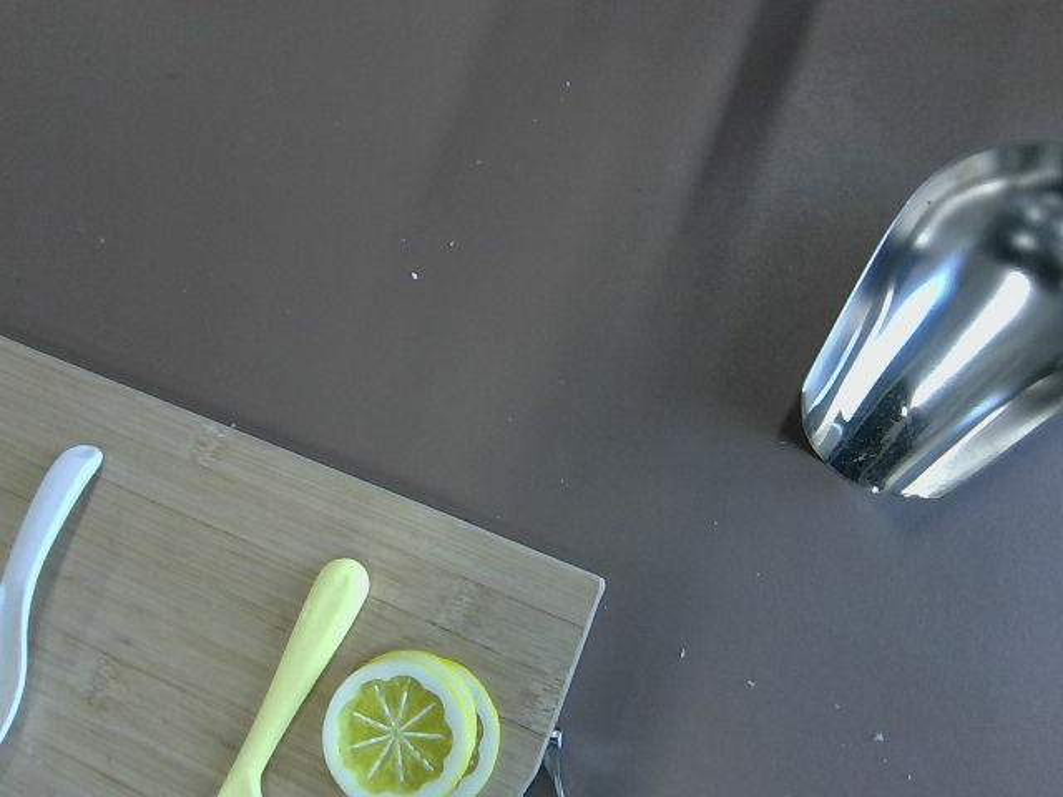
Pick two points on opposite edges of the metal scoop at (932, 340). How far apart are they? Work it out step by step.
Real size: about 12.4 cm
Opposite edges: (932, 176), (932, 495)
Size in the image = 495 - 176 = 319 px
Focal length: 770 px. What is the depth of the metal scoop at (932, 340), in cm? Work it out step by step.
Distance = focal length * real size / size in the image = 770 * 12.4 / 319 = 29.9 cm
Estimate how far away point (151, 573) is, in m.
0.336
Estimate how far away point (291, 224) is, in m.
0.376
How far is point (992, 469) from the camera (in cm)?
31.1
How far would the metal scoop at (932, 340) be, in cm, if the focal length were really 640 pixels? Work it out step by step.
Distance = focal length * real size / size in the image = 640 * 12.4 / 319 = 24.9 cm
